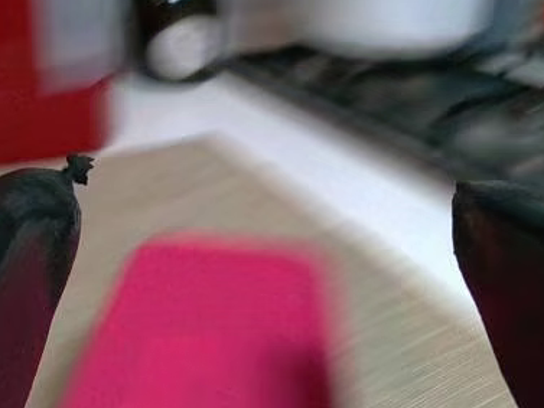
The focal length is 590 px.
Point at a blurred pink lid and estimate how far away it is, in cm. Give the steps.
Pixel: (201, 365)
Opposite edges: (81, 358), (329, 358)
Size in the image = 329 - 81 = 248 px
True size ≈ 6.2 cm
Distance = focal length * true size / size in the image = 590 * 6.2 / 248 = 14.8 cm
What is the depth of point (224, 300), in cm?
16.7
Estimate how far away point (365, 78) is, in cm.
55.5
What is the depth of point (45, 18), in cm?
37.1
